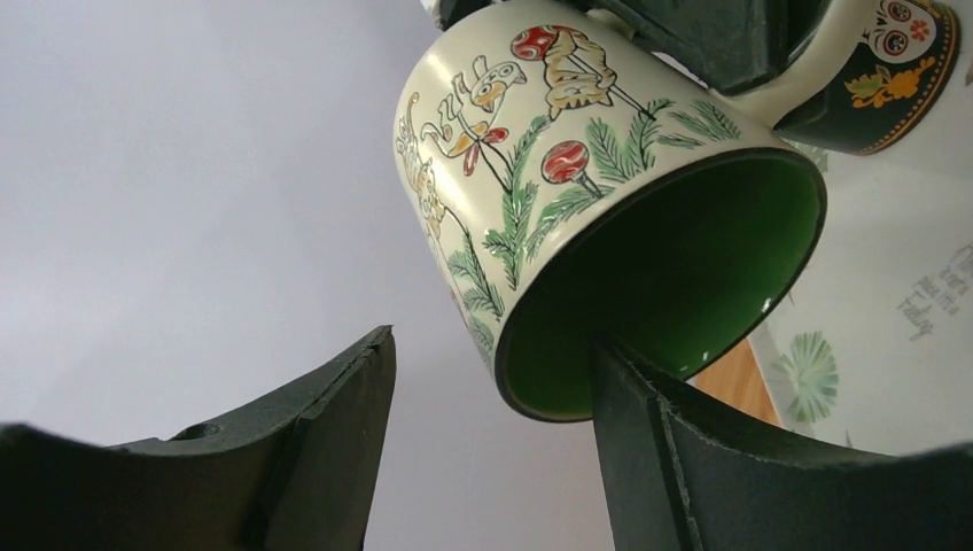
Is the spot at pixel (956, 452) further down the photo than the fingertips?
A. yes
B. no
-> A
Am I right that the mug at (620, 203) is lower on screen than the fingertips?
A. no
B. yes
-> A
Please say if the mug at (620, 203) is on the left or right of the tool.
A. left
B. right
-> B
